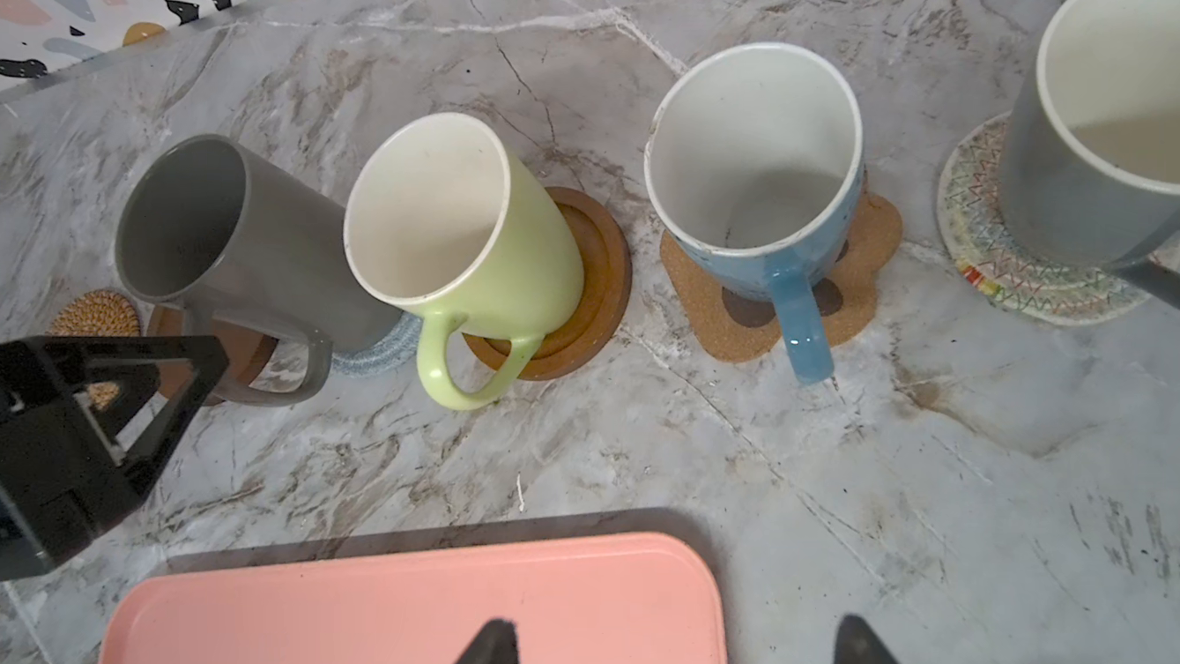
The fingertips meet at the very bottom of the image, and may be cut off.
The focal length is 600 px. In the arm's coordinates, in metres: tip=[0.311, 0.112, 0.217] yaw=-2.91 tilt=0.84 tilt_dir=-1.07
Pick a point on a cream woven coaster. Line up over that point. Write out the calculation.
Cream woven coaster: at (1031, 299)
Going straight down, the gripper lands at: (793, 570)
Error right in the picture ≈ 0.118 m
Error up in the picture ≈ 0.110 m
Picture right, in the arm's axes = (cos(yaw), sin(yaw)) = (cos(-2.91), sin(-2.91)) = (-0.973, -0.230)
Picture up, in the arm's axes = (-sin(yaw), cos(yaw)) = (0.230, -0.973)
Move = error right * picture right + error up * picture up = 0.118 * (-0.973, -0.230) + 0.110 * (0.230, -0.973) = (-0.090, -0.134) m
New position = tip + move = (0.311, 0.112) + (-0.090, -0.134) = (0.221, -0.022) m
Length of the move = sqrt((-0.090)^2 + (-0.134)^2) = 0.161 m
Lined up before the move (within 0.02 m)? 0.161 >= 0.02, so no
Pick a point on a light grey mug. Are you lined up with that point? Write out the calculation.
Light grey mug: at (1168, 107)
Going straight down, the gripper lands at: (793, 570)
Error right in the picture ≈ 0.165 m
Error up in the picture ≈ 0.163 m
Picture right, in the arm's axes = (cos(yaw), sin(yaw)) = (cos(-2.91), sin(-2.91)) = (-0.973, -0.230)
Picture up, in the arm's axes = (-sin(yaw), cos(yaw)) = (0.230, -0.973)
Move = error right * picture right + error up * picture up = 0.165 * (-0.973, -0.230) + 0.163 * (0.230, -0.973) = (-0.123, -0.197) m
New position = tip + move = (0.311, 0.112) + (-0.123, -0.197) = (0.188, -0.085) m
Length of the move = sqrt((-0.123)^2 + (-0.197)^2) = 0.232 m
Lined up (within 0.02 m)? 0.232 >= 0.02, so no
